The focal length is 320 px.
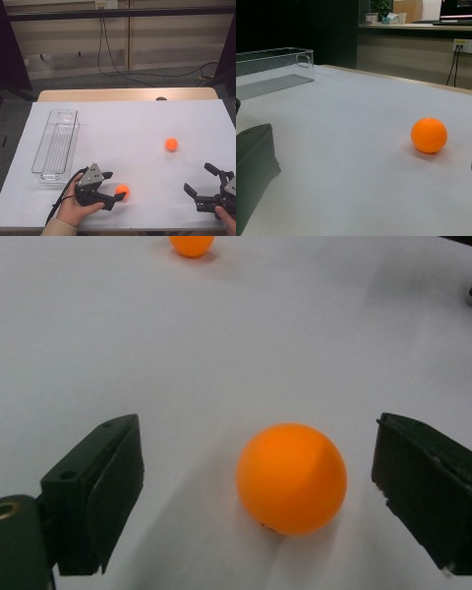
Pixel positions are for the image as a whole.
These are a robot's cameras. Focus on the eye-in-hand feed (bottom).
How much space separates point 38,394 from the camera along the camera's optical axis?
156mm

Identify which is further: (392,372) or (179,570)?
(392,372)

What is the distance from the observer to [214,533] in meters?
0.12

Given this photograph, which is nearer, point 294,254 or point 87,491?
point 87,491

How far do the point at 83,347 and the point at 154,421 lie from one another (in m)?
0.07

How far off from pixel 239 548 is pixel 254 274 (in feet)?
0.74

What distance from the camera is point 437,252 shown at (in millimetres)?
370

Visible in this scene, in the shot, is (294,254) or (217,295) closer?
(217,295)

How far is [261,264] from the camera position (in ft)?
0.94

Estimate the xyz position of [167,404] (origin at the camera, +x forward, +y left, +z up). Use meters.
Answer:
(0.164, 0.035, 0.004)

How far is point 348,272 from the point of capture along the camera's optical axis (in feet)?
0.99

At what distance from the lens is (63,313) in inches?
7.94

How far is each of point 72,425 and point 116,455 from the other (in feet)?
0.28

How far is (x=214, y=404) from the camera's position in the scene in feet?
0.55

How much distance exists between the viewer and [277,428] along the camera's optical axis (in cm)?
12.1

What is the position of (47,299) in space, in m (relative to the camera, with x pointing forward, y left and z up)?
(0.209, 0.126, 0.075)

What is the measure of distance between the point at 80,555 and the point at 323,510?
75 millimetres
